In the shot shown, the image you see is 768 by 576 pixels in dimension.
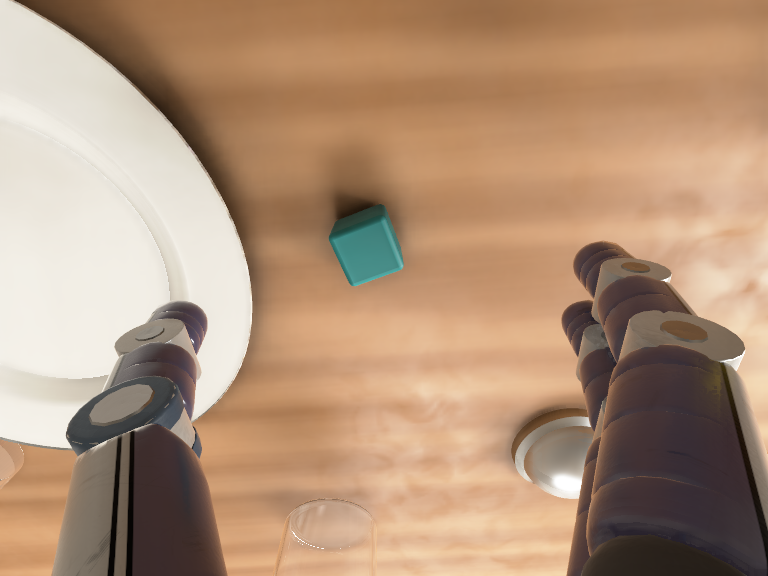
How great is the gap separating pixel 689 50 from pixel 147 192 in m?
0.27

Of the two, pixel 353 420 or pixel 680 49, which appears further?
pixel 353 420

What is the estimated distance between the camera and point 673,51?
162mm

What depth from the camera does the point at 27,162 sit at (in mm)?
173

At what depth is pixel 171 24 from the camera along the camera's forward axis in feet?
0.51

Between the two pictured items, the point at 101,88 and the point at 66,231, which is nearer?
the point at 101,88

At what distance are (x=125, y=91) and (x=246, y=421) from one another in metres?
0.21

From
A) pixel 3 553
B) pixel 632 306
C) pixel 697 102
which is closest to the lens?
pixel 632 306

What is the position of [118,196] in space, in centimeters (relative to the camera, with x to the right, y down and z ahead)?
(-13.7, -4.7, 18.0)

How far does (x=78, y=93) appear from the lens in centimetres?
15.1

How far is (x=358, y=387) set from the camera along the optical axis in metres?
0.24

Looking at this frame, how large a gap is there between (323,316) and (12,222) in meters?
0.17

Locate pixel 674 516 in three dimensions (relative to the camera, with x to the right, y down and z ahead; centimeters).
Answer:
(3.1, 2.5, 3.8)

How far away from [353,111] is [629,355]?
0.16 metres

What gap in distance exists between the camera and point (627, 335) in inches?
2.82

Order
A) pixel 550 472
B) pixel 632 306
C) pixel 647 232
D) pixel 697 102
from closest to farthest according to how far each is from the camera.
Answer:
pixel 632 306
pixel 697 102
pixel 647 232
pixel 550 472

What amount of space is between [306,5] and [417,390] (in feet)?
0.73

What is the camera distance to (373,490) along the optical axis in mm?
290

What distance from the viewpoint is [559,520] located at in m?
0.31

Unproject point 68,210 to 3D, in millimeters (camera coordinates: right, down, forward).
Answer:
(-166, -41, 183)

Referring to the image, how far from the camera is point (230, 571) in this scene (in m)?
0.34

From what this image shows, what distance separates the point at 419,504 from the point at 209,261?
0.856 feet
